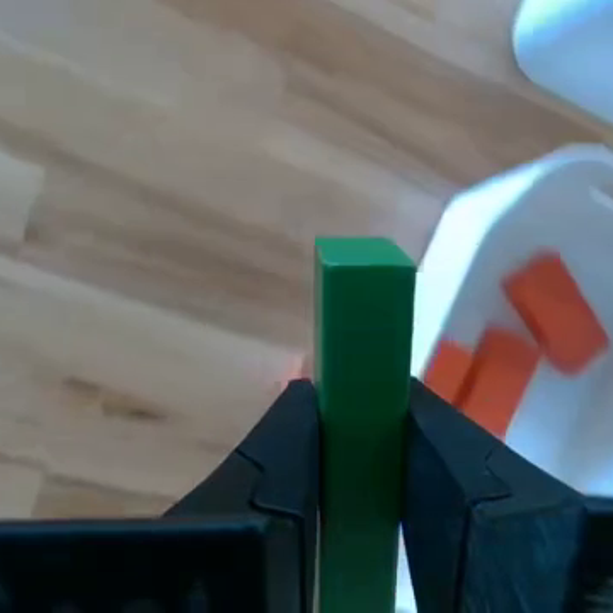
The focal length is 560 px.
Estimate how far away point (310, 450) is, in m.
0.076
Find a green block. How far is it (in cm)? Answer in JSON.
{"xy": [365, 273], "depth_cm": 8.0}
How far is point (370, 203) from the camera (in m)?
0.280
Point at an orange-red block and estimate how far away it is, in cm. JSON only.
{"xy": [544, 292], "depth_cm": 29.1}
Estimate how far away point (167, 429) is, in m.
0.276
